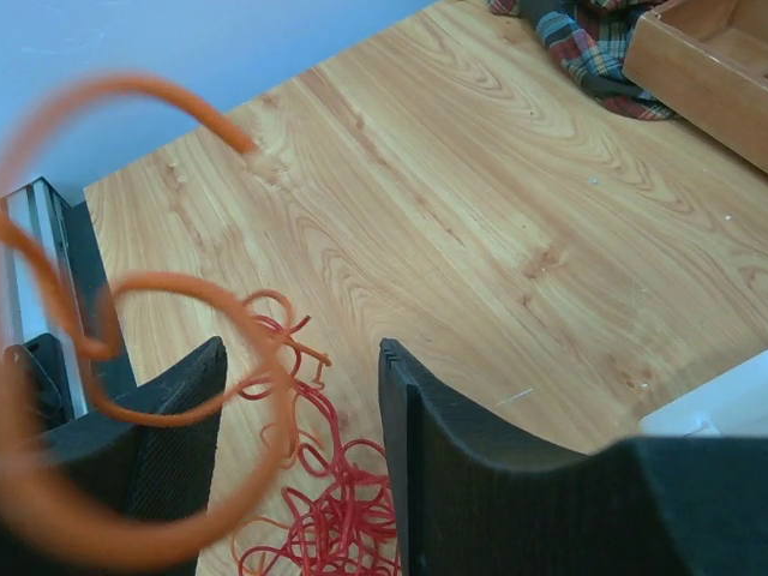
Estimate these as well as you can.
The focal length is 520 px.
With pixel x increasing to the right, is the image centre's x minus the wooden divided box seen at [741, 84]'s x-coordinate positive or negative?
negative
To protect a centred gripper from the plaid cloth seen at [585, 29], on which side should a bumper pad go, left or right?
right
